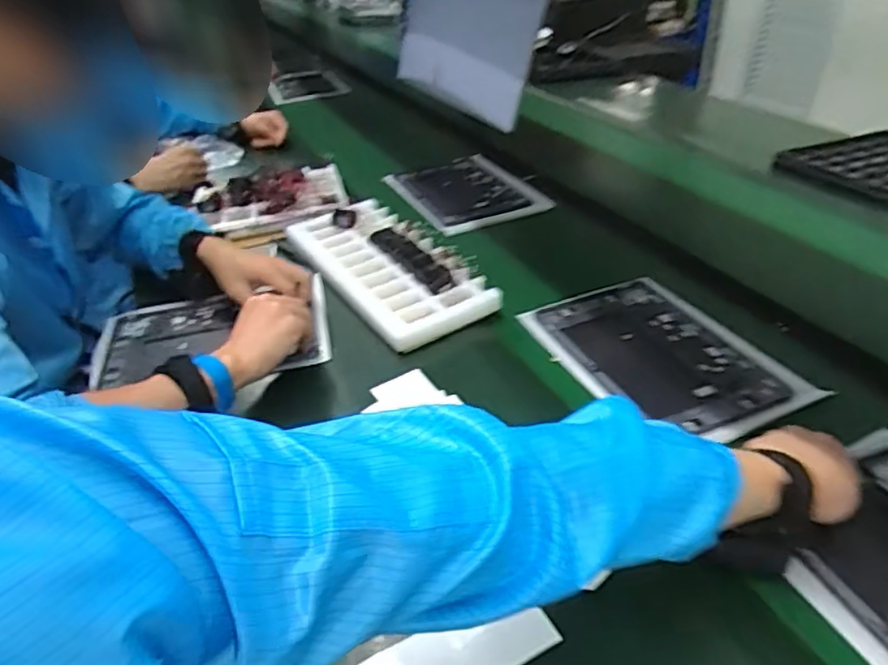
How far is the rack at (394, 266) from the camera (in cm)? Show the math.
Endpoints: (286, 230), (502, 305)
Real span ≈ 32.1 cm
Span in the image = sqrt((502 - 286)^2 + (305 - 230)^2) = 229 px
Focal length ≈ 640 px
Distance from the camera = focal length * real span / span in the image = 640 * 32.1 / 229 = 89.7 cm
